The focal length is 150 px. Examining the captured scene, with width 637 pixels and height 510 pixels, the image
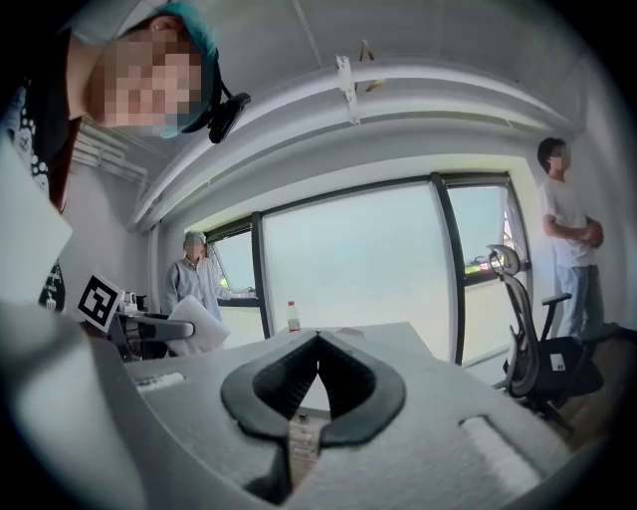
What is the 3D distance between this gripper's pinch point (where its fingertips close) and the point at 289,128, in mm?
1045

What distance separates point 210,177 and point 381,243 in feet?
4.922

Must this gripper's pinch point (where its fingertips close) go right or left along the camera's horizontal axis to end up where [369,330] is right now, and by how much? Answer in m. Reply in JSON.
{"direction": "right", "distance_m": 0.269}

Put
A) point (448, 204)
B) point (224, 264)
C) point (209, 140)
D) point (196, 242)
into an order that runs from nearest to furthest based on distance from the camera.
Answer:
point (209, 140) < point (448, 204) < point (196, 242) < point (224, 264)

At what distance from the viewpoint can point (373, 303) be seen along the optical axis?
3.815 feet

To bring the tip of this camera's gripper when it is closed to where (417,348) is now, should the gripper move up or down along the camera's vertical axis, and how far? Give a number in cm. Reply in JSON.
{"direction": "down", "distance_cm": 32.2}

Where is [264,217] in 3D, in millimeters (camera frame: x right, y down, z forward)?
(-581, -373, 1453)

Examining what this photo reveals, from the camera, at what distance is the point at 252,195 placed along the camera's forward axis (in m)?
1.117

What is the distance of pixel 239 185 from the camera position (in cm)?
116.3

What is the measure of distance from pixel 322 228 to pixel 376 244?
1.583ft

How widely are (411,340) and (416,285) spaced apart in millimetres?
653

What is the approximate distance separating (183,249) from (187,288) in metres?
0.353

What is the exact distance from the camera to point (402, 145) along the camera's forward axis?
833 millimetres

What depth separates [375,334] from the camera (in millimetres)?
690

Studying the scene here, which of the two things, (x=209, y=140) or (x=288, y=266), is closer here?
(x=209, y=140)

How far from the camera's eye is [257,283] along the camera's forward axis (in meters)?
1.334

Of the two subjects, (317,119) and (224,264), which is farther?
(224,264)

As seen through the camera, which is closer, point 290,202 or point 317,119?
point 317,119

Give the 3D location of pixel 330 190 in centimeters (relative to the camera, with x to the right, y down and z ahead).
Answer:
(8.3, -54.5, 123.1)

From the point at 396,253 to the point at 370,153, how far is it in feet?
2.545

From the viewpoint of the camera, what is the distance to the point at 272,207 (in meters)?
1.382

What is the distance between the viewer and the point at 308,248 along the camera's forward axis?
4.404ft

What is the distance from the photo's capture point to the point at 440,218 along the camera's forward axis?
1.042m

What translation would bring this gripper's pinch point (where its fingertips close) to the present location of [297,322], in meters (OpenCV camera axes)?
(-0.115, 0.290, 0.607)

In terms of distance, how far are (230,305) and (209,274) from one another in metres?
0.431

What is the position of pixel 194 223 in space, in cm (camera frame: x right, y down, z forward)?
(-136.9, -33.1, 132.7)

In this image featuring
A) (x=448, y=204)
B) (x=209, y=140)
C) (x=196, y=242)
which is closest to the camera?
(x=209, y=140)
